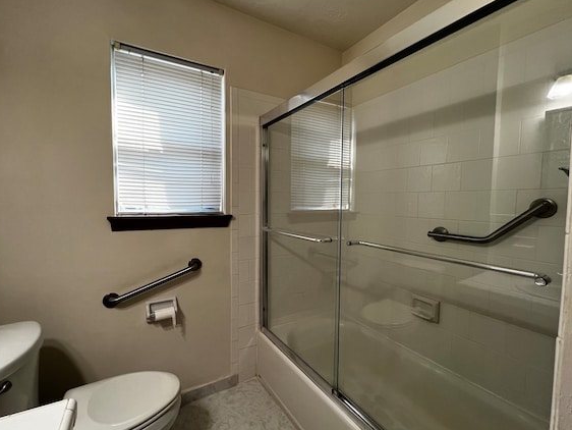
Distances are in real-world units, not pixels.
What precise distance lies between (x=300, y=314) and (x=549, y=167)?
152 cm

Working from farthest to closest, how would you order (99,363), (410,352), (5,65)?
(410,352) > (99,363) > (5,65)

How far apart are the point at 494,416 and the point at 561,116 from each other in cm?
135

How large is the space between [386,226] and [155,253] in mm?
1428

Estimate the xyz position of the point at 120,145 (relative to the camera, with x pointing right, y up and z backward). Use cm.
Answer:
(-84, 35, -136)

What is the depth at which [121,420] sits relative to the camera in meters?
1.00

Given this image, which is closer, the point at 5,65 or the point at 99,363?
the point at 5,65

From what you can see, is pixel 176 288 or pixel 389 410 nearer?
pixel 389 410

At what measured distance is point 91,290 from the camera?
132cm

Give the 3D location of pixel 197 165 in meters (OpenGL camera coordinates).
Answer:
(-0.52, 0.29, -1.57)

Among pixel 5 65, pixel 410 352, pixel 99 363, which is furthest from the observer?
pixel 410 352

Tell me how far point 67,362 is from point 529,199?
2282 mm

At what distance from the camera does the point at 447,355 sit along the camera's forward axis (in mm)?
1487

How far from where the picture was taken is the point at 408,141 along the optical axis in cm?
169

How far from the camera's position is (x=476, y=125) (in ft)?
4.55

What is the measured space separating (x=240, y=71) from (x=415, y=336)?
193 cm

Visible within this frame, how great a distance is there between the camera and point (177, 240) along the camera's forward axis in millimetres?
1518

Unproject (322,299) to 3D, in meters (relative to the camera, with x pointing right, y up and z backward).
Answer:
(0.24, -0.58, -1.84)

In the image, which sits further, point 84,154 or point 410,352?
point 410,352

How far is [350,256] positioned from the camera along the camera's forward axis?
189 centimetres

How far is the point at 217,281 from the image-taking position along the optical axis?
1.67 metres

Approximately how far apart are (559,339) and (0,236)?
5.82 ft

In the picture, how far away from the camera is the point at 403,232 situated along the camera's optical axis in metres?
1.71
